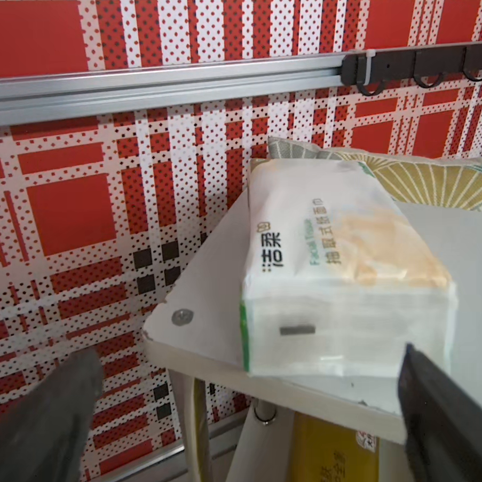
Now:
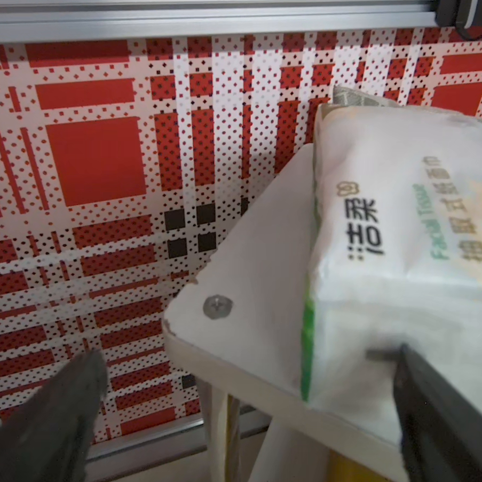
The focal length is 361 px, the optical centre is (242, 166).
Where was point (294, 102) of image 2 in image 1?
[239, 150]
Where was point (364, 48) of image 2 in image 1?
[292, 102]
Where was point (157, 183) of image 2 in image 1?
[125, 228]
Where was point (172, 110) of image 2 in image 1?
[136, 165]
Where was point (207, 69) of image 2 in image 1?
[164, 129]
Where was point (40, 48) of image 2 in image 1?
[22, 126]
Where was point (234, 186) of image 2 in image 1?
[193, 224]
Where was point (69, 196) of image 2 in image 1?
[47, 246]
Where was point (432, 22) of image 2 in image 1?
[339, 83]
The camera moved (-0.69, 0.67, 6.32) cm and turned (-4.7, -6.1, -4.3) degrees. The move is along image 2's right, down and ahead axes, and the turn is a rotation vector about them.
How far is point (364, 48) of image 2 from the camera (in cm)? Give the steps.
Same point in image 1: (292, 102)
Lens distortion: small, but non-square pixels can throw off triangulation
Depth ≈ 32.3 cm
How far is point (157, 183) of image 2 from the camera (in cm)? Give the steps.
Same point in image 1: (125, 228)
Lens distortion: small
With the camera's turn undone = (125, 228) rotated by (4.7, 6.1, 4.3) degrees = (164, 189)
Parallax in x = 164 − 157 = 7 px, too small to triangulate
Depth ≈ 32.4 cm
